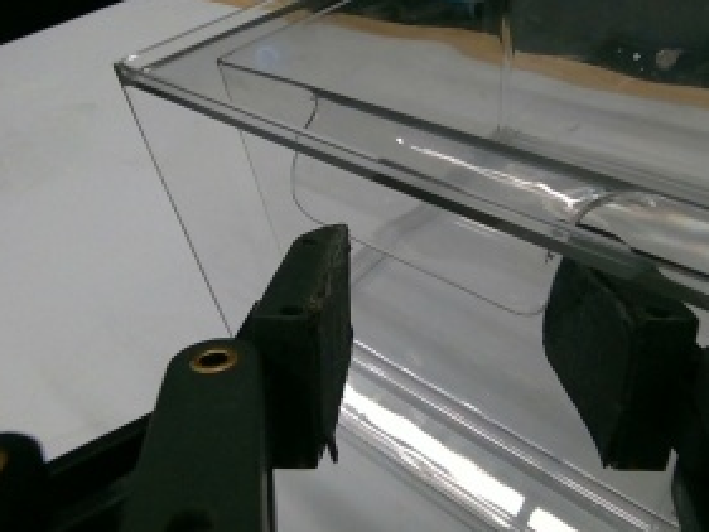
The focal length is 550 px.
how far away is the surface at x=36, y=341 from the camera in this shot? 23.3cm
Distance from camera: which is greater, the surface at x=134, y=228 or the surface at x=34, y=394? the surface at x=134, y=228
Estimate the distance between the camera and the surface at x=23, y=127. 37.5cm
